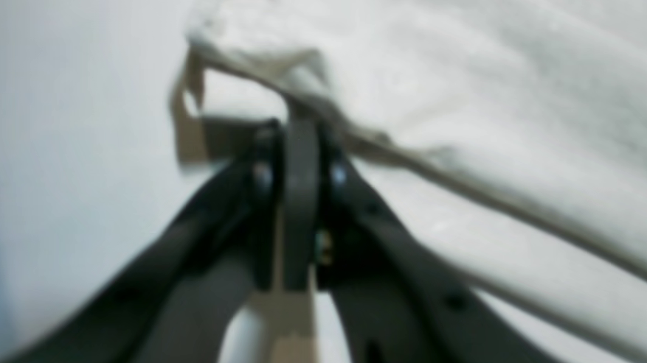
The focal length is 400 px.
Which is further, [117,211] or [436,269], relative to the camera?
[117,211]

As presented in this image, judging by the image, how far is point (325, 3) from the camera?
117 mm

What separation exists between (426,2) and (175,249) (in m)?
0.10

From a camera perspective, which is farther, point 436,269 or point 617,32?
point 617,32

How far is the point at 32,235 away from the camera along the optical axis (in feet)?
0.38

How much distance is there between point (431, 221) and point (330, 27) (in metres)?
0.07

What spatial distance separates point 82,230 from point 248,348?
63 millimetres

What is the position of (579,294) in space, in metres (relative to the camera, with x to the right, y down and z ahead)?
(0.078, 0.035, 0.131)

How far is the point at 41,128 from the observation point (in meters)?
0.12

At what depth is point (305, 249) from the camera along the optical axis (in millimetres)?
99

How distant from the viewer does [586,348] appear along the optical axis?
0.432ft

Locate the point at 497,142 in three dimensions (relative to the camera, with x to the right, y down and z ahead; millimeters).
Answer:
(52, -12, 127)

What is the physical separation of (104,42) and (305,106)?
0.07 metres

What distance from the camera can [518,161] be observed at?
12.7 cm

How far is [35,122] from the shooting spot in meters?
0.12

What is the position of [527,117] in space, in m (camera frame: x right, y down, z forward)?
(0.063, -0.020, 0.129)

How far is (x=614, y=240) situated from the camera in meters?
0.13

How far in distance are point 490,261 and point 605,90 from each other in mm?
63

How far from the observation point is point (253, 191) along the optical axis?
3.69 inches

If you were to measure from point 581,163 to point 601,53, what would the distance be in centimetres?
3.4
